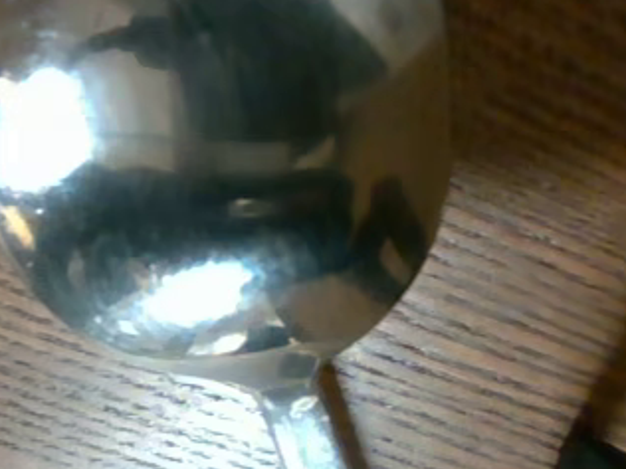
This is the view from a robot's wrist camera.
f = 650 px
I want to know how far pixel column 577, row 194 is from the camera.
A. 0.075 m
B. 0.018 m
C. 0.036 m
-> A
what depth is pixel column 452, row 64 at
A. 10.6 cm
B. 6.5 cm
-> B
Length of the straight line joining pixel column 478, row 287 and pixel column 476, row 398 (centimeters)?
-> 2.0 cm
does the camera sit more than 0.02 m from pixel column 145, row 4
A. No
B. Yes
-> B
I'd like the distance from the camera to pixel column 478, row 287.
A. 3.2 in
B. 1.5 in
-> A
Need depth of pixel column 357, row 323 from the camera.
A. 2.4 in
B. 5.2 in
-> A
